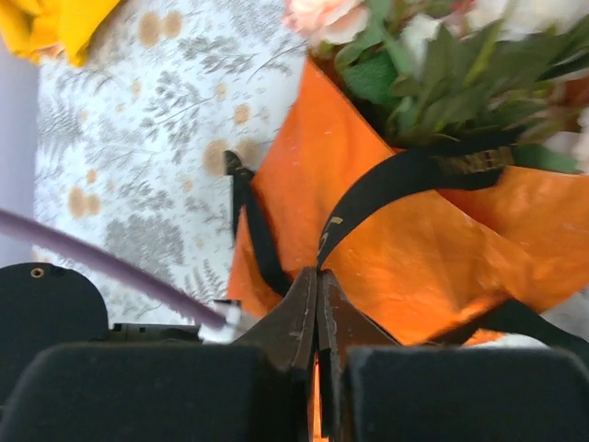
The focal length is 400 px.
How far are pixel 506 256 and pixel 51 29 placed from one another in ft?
2.02

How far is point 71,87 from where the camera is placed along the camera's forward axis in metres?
0.56

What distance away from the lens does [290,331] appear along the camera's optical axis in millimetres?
84

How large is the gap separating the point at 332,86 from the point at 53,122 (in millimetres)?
517

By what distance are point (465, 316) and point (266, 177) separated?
0.567 feet

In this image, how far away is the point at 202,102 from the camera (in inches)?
16.73

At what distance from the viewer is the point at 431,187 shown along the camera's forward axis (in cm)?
20.6

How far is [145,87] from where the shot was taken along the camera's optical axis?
47.3 cm

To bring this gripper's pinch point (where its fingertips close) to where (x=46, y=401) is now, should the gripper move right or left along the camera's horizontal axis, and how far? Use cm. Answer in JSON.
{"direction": "left", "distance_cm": 2.8}

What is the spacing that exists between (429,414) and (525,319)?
243 mm

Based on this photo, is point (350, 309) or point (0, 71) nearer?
point (350, 309)

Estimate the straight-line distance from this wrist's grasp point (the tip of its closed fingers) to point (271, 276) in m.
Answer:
0.17

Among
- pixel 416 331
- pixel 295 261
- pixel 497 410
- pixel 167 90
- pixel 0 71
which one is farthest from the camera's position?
pixel 0 71

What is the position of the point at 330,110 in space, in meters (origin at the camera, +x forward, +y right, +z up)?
(0.247, 0.023, 0.069)

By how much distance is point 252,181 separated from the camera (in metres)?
0.33

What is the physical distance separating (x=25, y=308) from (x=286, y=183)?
0.583 ft

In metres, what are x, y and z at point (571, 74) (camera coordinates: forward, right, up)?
(0.177, 0.129, 0.069)

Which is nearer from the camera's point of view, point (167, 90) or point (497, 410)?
point (497, 410)

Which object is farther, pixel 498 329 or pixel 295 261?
pixel 295 261

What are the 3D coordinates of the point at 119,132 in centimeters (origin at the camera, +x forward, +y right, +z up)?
(50.9, -21.7, 11.0)

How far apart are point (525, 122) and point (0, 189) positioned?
29.19 inches

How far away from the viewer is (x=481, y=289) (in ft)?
0.75

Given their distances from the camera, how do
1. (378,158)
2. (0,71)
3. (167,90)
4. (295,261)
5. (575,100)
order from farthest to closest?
(0,71) → (167,90) → (295,261) → (378,158) → (575,100)

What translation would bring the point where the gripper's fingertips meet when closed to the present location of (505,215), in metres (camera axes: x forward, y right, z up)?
(0.056, 0.104, 0.023)

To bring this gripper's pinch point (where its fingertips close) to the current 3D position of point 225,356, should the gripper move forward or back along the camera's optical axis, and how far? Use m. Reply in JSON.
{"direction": "back", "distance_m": 0.116}

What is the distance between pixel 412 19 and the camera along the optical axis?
8.42 inches

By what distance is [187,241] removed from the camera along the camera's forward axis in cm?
45.5
